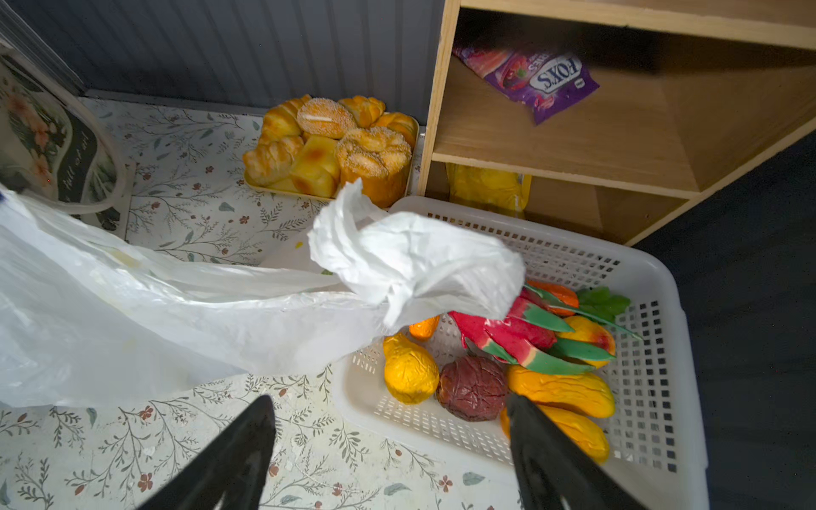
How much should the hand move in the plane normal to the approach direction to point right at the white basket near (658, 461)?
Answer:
right: 10.3 inches, down: 8.3 inches
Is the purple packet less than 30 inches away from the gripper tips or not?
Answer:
yes
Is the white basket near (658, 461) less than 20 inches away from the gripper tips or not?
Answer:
yes
